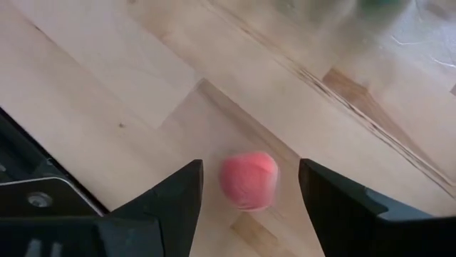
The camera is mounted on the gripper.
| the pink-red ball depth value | 10.6 centimetres |
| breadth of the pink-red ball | 2.8 centimetres |
